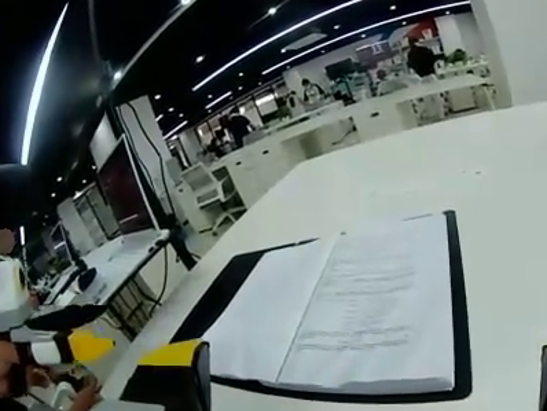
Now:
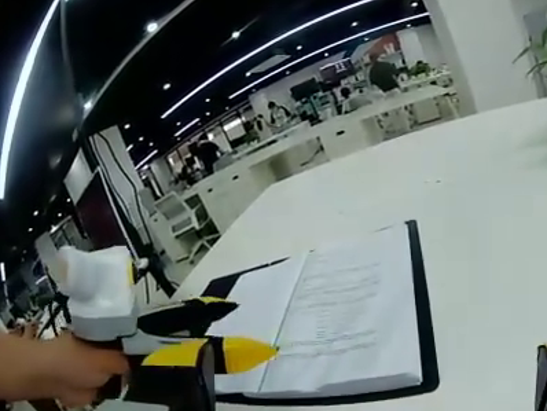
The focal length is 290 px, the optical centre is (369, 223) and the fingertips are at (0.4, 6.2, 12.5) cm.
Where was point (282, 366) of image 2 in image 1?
[303, 357]
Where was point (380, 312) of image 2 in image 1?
[413, 307]
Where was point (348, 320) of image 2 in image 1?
[378, 313]
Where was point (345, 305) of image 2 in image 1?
[376, 296]
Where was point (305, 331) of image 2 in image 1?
[331, 321]
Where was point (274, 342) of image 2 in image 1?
[296, 330]
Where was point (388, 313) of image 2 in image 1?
[421, 309]
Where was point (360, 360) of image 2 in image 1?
[389, 359]
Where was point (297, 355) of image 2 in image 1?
[321, 346]
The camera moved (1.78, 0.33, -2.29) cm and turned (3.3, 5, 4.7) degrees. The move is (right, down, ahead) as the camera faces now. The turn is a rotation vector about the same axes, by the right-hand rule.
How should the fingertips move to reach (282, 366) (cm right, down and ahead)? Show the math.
In image 1: (303, 357)
Lens distortion: too large to triangulate
Depth ≈ 30.0 cm
Right of the camera ≈ -10.2 cm
Down from the camera ≈ 16.8 cm
From the fingertips = (right, down, depth) - fingertips = (-10.2, 16.8, 30.0) - (0.4, 6.2, 12.5) = (-10.6, 10.6, 17.5) cm
Would the fingertips close on that exact spot? no
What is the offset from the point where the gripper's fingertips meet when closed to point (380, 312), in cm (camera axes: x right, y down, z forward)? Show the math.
In image 1: (413, 307)
Lens distortion: too large to triangulate
Depth ≈ 32.8 cm
Right of the camera ≈ 1.3 cm
Down from the camera ≈ 10.5 cm
From the fingertips = (right, down, depth) - fingertips = (1.3, 10.5, 32.8) - (0.4, 6.2, 12.5) = (0.9, 4.3, 20.3) cm
Would the fingertips close on that exact spot? no
